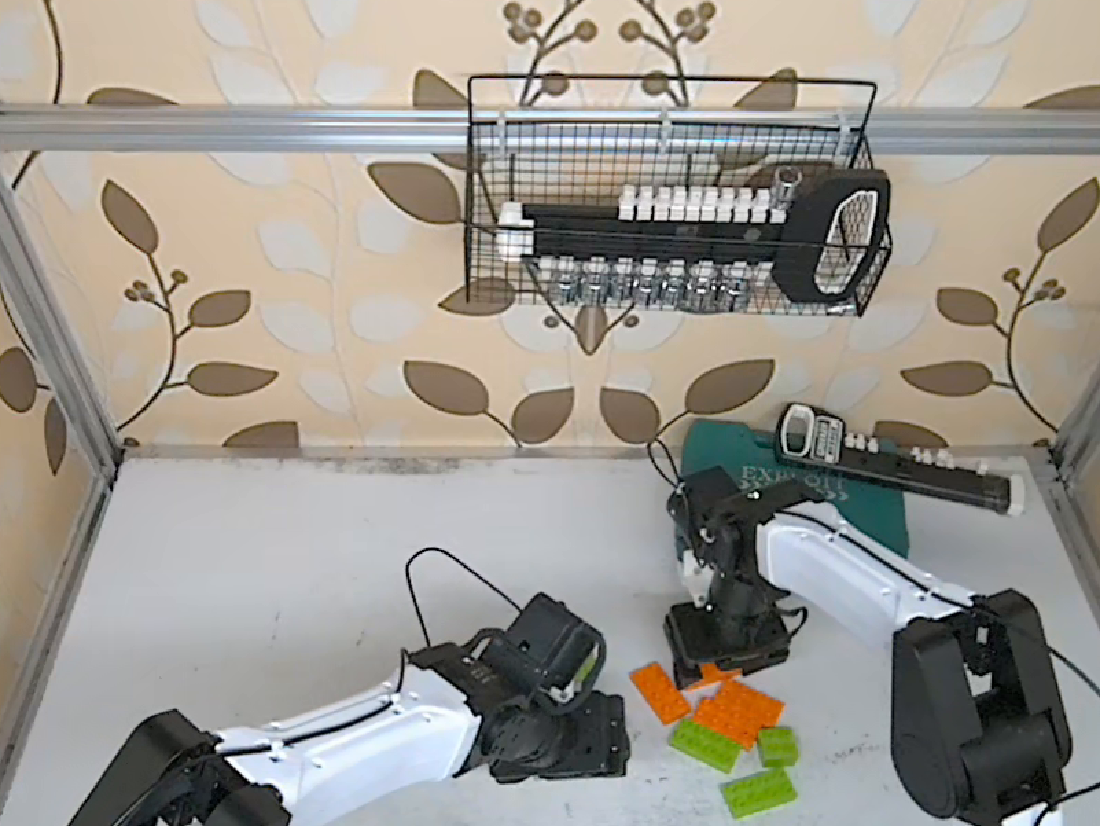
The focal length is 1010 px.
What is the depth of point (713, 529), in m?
0.81
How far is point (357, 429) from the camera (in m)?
1.24
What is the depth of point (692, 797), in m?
0.95
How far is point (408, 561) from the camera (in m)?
0.80
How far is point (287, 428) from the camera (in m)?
1.24
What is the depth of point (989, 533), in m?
1.11
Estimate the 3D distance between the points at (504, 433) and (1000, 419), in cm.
60.1
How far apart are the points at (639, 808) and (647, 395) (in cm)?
50.0
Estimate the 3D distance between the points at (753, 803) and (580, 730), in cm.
23.3
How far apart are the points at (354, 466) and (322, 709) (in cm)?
67.8
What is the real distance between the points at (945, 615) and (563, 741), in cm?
30.2
